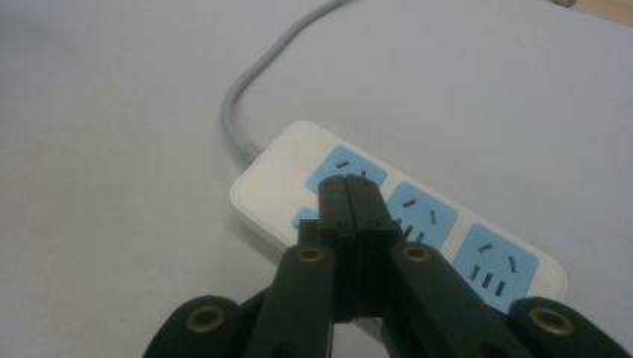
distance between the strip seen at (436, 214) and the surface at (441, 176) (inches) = 2.1
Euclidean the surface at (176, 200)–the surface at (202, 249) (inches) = 1.5
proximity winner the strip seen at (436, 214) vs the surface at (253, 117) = strip seen at (436, 214)
